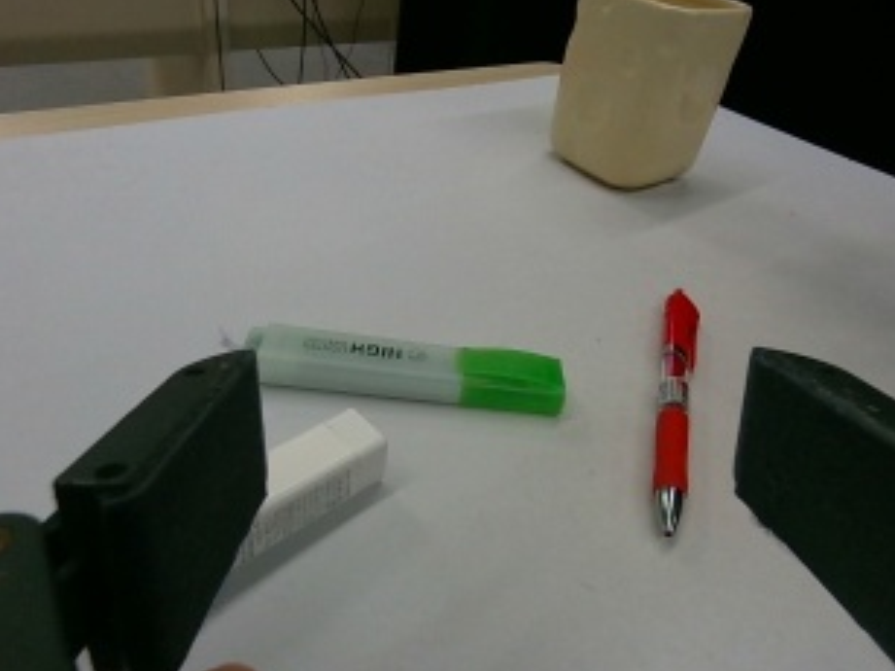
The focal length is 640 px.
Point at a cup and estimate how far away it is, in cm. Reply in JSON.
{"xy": [654, 39], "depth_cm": 35.7}
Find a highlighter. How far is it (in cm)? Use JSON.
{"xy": [485, 377], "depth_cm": 23.7}
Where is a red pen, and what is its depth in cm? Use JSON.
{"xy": [680, 316], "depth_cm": 29.1}
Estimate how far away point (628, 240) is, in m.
0.367
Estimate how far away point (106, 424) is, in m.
0.212
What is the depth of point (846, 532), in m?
0.077
